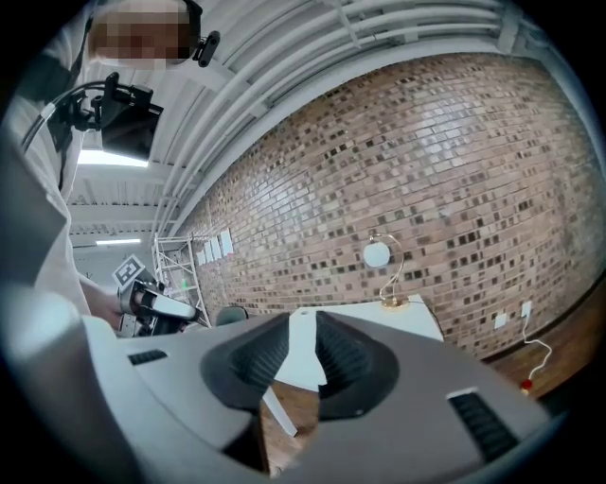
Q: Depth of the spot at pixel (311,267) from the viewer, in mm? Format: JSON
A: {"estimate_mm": 1024}
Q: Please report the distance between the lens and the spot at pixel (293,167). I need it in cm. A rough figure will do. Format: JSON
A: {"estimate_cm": 107}
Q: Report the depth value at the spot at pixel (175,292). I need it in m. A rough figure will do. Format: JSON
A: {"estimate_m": 1.85}
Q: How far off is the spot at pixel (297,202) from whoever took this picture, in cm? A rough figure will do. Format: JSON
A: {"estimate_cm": 106}
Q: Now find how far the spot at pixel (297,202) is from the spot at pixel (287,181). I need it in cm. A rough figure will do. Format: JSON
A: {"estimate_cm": 21}
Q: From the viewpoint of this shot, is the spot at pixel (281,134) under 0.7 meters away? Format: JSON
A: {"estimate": false}
